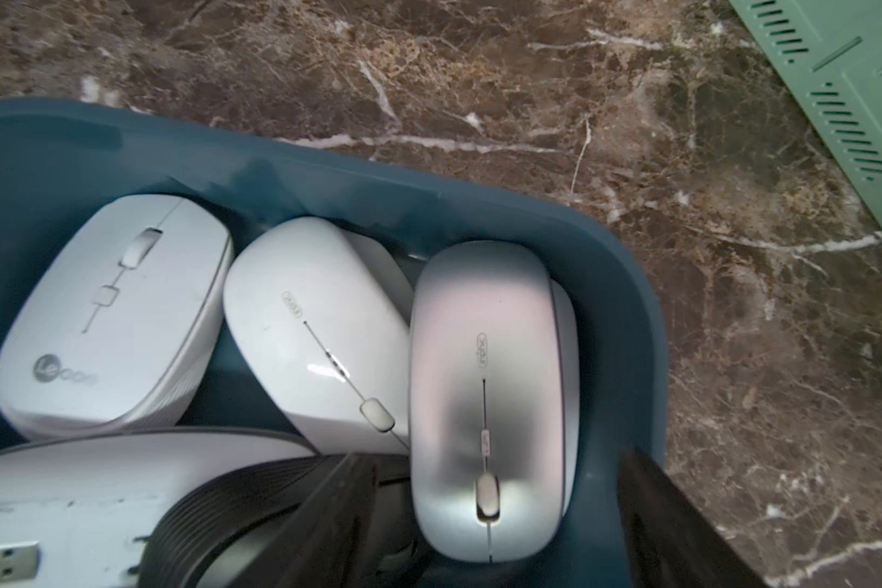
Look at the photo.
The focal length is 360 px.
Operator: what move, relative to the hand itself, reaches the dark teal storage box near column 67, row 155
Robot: 144 mm left, 65 mm up and 60 mm forward.
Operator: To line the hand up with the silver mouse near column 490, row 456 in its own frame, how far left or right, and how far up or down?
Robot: 1 mm left and 25 mm down.
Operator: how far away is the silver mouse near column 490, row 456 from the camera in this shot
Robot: 127 mm.
